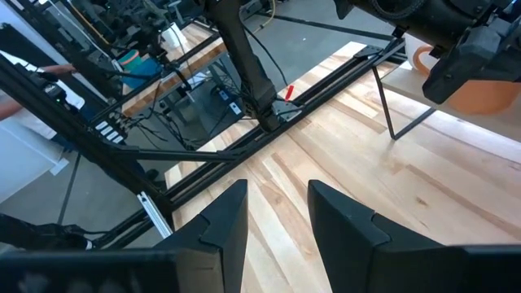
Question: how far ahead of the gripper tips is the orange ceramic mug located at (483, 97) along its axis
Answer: about 21.9 centimeters

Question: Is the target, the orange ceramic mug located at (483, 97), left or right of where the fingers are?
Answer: right

